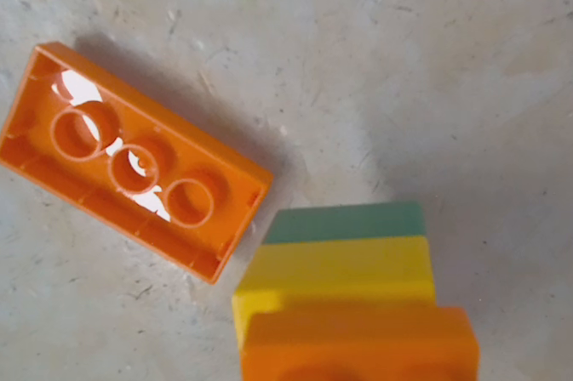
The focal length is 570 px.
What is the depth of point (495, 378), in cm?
18.0
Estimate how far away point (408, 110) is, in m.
0.155
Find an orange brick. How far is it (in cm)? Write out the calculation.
Location: (88, 135)
Edge pixels: (96, 216), (160, 104)
Apparent size = √((160 - 96)² + (216 - 104)²) = 129 px
True size ≈ 3.4 cm
Depth = focal length · true size / apparent size = 570 · 3.4 / 129 = 15.0 cm
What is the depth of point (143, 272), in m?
0.170
